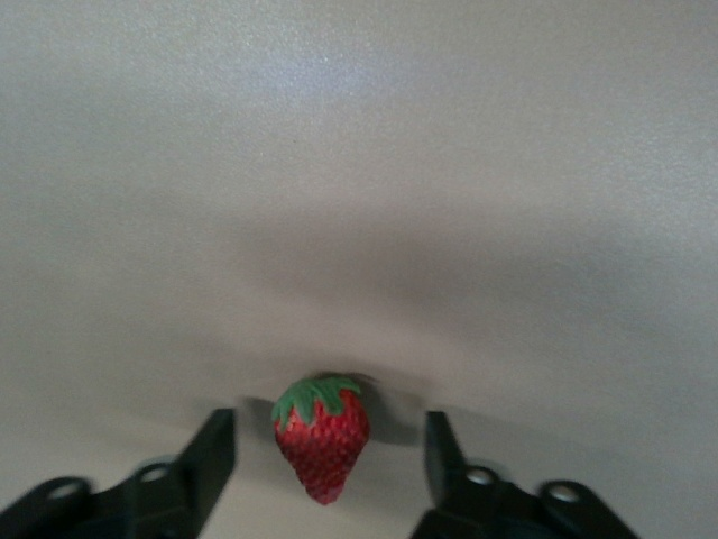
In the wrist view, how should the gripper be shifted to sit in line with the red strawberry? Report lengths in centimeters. 0.2 centimeters left; 1.7 centimeters up
